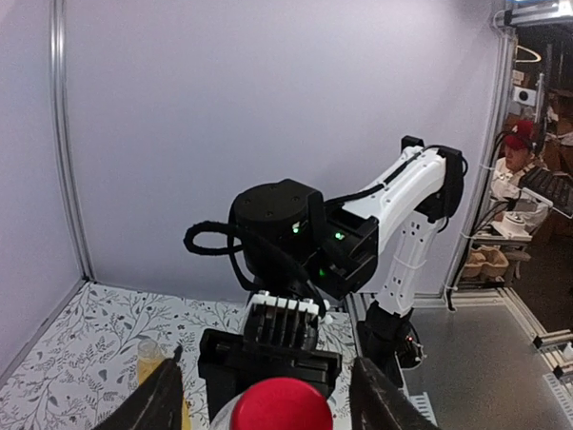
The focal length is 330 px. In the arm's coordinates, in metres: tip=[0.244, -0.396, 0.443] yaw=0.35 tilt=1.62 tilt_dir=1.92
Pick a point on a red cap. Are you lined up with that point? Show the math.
Red cap: pixel (282, 409)
Where the gripper would land, going straight down: (266, 376)
Error right in the picture ≈ 0.004 m
Error up in the picture ≈ -0.012 m
Picture right, in the arm's axes = (cos(yaw), sin(yaw)) = (cos(0.35), sin(0.35)) = (0.939, 0.343)
Picture up, in the arm's axes = (-sin(yaw), cos(yaw)) = (-0.343, 0.939)
Move = error right · picture right + error up · picture up = 0.004 · (0.939, 0.343) + (-0.012) · (-0.343, 0.939) = (0.008, -0.010) m
Target = tip + move = (0.244, -0.396) + (0.008, -0.010) = (0.252, -0.406) m
Length of the move = √(0.008² + (-0.010)²) = 0.013 m
Lined up (within 0.02 m)? 0.013 < 0.02, so yes
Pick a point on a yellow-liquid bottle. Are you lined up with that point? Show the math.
Yellow-liquid bottle: pixel (150, 356)
Where the gripper would land, going straight down: (266, 376)
Error right in the picture ≈ -0.133 m
Error up in the picture ≈ 0.195 m
Picture right, in the arm's axes = (cos(yaw), sin(yaw)) = (cos(0.35), sin(0.35)) = (0.939, 0.343)
Picture up, in the arm's axes = (-sin(yaw), cos(yaw)) = (-0.343, 0.939)
Move = error right · picture right + error up · picture up = -0.133 · (0.939, 0.343) + 0.195 · (-0.343, 0.939) = (-0.192, 0.137) m
Target = tip + move = (0.244, -0.396) + (-0.192, 0.137) = (0.052, -0.259) m
Length of the move = √((-0.192)² + 0.137²) = 0.236 m
Lined up (within 0.02 m)? 0.236 ≥ 0.02, so no
